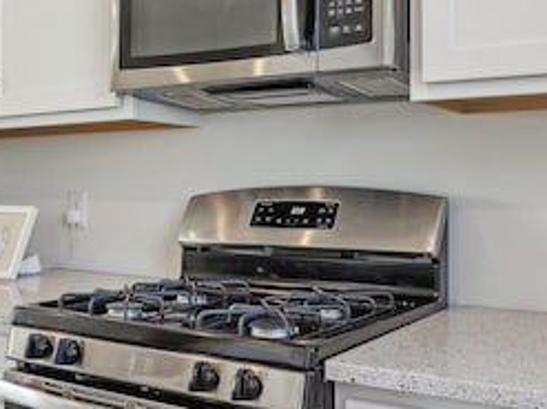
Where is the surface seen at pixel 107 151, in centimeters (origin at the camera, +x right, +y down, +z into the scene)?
(-54, -18, 245)

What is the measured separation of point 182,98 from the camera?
6.47 feet

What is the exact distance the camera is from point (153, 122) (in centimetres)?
207

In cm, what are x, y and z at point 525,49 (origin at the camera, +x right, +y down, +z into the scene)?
(47, -29, 134)

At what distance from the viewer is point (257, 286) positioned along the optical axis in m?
1.91

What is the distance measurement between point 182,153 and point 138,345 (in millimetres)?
955

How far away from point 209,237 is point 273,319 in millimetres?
731

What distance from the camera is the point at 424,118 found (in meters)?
1.79

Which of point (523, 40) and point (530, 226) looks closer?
point (523, 40)

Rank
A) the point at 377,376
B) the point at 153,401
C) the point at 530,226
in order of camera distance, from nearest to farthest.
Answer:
the point at 377,376, the point at 153,401, the point at 530,226

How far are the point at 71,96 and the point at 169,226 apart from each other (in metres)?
0.49

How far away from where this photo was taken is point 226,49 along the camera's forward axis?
5.55 ft

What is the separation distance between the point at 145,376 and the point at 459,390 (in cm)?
59

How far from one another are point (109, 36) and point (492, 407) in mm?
1402

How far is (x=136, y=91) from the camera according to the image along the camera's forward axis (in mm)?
1917

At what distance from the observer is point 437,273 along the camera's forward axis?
1687 mm

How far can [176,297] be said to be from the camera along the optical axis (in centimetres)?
168

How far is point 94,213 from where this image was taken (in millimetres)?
2477

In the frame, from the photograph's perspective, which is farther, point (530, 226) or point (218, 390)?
point (530, 226)

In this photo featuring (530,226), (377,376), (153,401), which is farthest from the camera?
(530,226)

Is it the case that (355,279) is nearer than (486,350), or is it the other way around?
(486,350)

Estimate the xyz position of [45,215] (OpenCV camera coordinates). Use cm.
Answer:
(-80, 4, 262)

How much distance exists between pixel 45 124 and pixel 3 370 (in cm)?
76
